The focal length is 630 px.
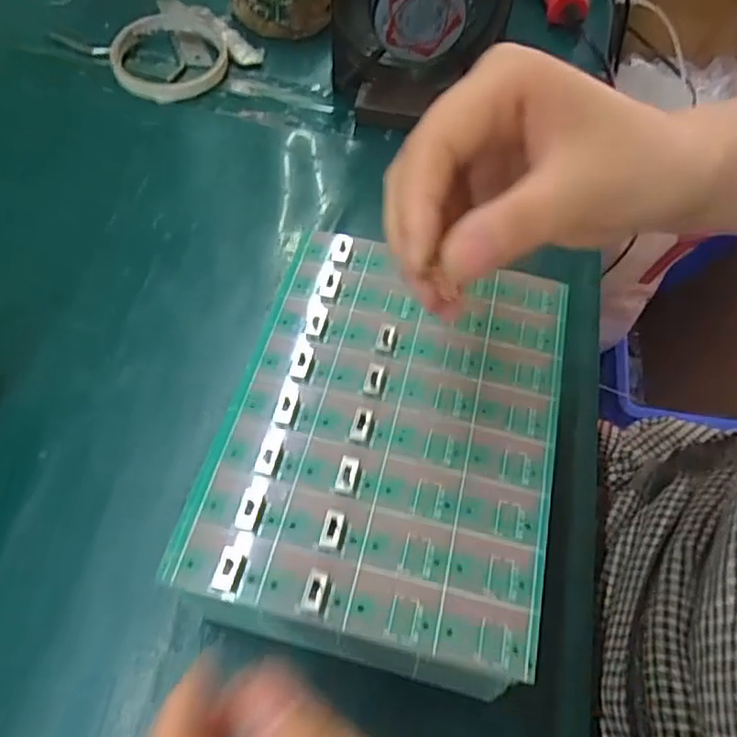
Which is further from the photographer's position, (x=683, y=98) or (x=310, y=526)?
(x=683, y=98)

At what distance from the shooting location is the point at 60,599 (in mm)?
277

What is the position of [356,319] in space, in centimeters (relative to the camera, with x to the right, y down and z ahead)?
(-0.5, -2.1, 27.2)

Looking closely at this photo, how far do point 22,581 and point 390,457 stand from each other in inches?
6.90

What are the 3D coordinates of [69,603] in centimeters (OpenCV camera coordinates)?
(-13.0, 10.2, 27.7)

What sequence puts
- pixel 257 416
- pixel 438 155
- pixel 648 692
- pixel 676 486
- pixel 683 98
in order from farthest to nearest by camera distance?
pixel 683 98 > pixel 676 486 > pixel 648 692 > pixel 257 416 > pixel 438 155

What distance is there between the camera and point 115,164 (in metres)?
0.411

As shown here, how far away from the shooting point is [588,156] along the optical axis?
192 millimetres

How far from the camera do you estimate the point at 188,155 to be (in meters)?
0.420

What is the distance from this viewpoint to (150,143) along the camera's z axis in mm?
424

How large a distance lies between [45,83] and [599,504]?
1.613 feet

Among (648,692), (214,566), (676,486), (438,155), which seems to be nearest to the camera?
(438,155)

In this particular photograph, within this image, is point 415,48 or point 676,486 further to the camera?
point 415,48

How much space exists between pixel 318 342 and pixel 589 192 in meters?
0.124

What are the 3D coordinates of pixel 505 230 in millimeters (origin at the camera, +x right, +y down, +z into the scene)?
(40, -40, 182)

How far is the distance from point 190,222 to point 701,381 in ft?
2.890

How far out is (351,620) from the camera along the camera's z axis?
0.211 meters

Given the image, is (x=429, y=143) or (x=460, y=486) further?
(x=460, y=486)

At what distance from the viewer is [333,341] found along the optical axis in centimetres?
26.6

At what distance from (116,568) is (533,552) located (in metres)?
0.183

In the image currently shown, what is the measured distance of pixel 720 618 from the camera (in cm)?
21.5

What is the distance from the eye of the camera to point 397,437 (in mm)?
245

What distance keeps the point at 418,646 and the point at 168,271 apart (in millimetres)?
262
